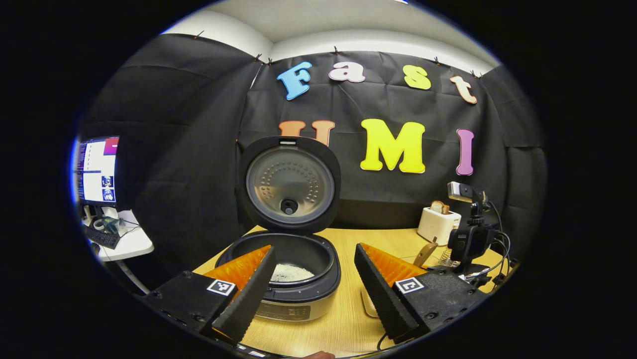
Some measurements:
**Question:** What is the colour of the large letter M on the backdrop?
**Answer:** The large letter M is yellow.

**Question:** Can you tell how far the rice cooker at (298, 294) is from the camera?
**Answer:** 14.9 cm

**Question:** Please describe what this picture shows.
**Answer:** The picture shows a wide-angle view from between two gripper fingers towards an open rice cooker and a white toaster on a wooden table, with colourful letters on a black curtain behind them.

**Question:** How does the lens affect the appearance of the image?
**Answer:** The image has strong fisheye distortion, with a rounded view surrounded by black.

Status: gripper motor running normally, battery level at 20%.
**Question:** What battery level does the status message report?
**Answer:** 20%

